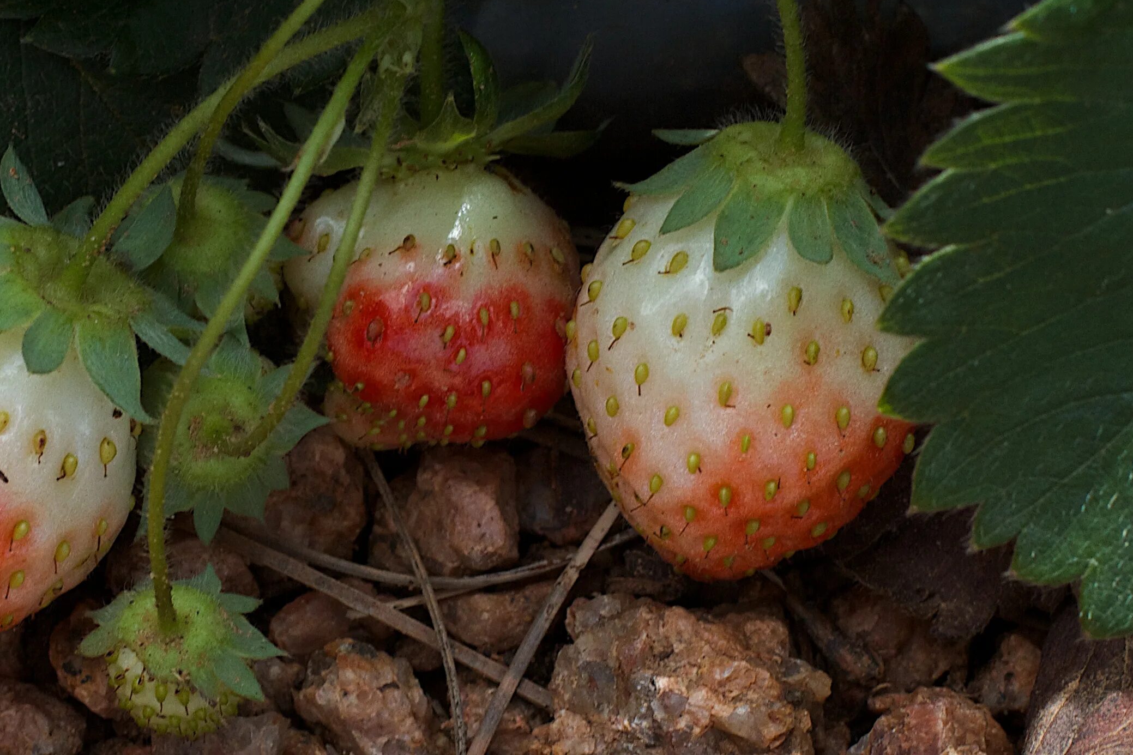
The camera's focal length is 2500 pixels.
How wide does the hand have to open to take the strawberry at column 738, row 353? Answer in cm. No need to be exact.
Looks like 3 cm.

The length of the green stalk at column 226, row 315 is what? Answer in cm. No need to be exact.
My estimate is 5 cm.

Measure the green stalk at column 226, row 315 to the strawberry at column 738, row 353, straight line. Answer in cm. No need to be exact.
Around 4 cm.

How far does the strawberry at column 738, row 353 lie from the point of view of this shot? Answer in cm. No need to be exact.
The camera is 20 cm from the strawberry at column 738, row 353.

